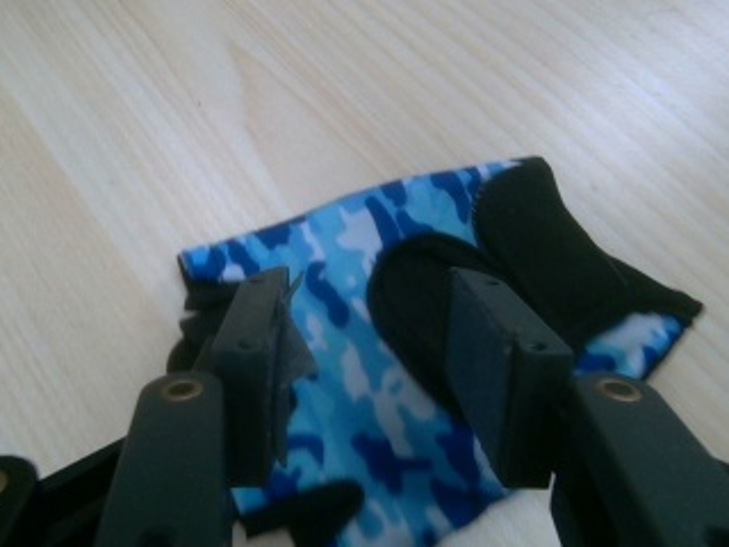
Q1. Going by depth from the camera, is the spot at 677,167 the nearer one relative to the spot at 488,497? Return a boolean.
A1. False

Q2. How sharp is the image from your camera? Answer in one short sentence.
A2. The image is somewhat soft and blurry, without crisp fine detail.

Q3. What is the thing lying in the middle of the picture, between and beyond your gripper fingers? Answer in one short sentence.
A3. It is a fabric item with a blue and white camouflage pattern and black patches, possibly a glove or a wrist support.

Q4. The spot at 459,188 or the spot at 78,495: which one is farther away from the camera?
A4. spot at 459,188

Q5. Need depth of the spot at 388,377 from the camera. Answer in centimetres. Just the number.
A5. 11.6

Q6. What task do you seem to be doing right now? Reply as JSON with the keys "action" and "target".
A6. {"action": "reaching down to grasp or handle", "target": "blue camouflage fabric item with black parts"}

